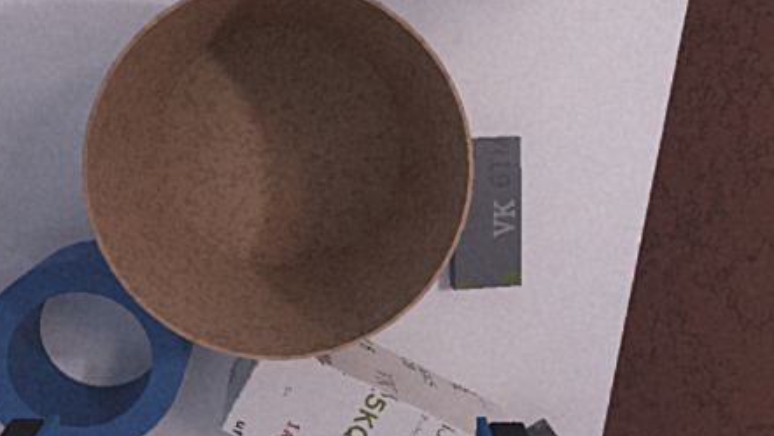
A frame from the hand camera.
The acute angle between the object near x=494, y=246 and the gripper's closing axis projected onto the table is 88°.
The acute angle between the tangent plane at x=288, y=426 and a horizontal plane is 0°.
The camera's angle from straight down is 15°.
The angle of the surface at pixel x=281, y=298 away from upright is 6°.
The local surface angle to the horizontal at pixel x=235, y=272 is 81°.
